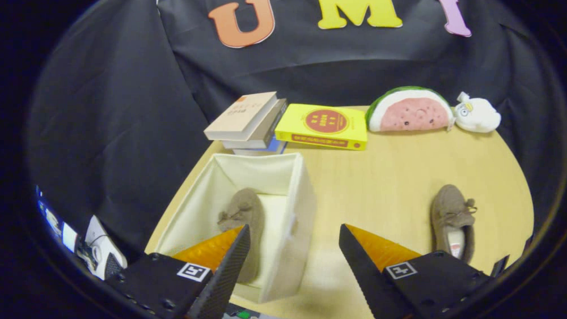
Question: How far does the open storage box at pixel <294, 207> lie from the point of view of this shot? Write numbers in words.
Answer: Twenty-four centimetres.

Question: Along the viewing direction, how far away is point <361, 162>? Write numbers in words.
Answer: Forty-six centimetres.

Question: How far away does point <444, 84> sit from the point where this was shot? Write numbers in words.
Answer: Fifty-three centimetres.

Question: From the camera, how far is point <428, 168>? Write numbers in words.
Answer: Thirty-seven centimetres.

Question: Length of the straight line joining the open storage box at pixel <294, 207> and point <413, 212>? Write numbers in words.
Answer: Twenty-eight centimetres.

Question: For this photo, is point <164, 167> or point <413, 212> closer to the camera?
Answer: Point <413, 212>.

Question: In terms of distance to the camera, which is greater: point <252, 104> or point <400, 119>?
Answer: Point <252, 104>.

